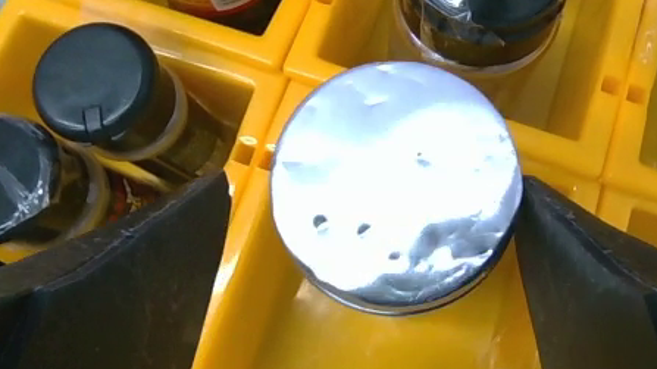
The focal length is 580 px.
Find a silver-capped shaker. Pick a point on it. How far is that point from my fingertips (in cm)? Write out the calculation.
Where the fingertips would meet: pixel (366, 189), depth ~ 14.9 cm
Silver-capped shaker: pixel (396, 187), depth ~ 12.8 cm
Ahead = object depth - fingertip depth = 12.8 - 14.9 = -2.1 cm
Right of the fingertips ~ 0.7 cm
Down from the fingertips ~ -0.3 cm
Straight-line distance = sqrt(ahead**2 + right**2 + down**2) = sqrt((-2.1)**2 + 0.7**2 + (-0.3)**2) = 2.2 cm
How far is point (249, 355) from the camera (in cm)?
24.0
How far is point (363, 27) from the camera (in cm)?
26.6
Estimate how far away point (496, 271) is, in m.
0.266
